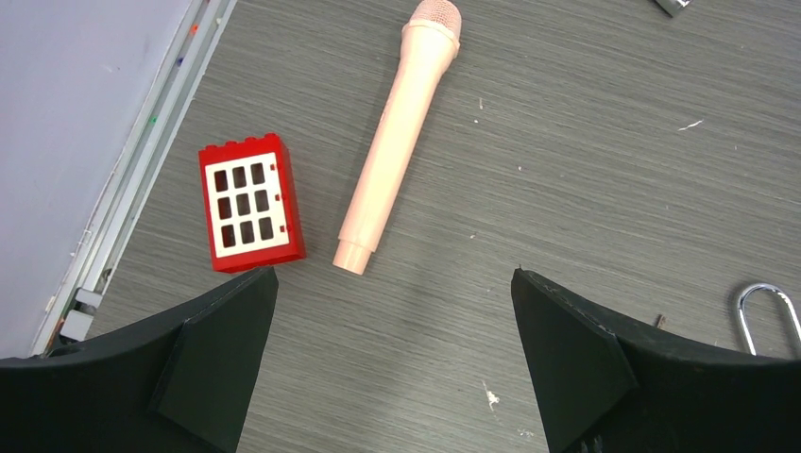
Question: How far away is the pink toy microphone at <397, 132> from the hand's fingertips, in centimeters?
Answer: 19.4

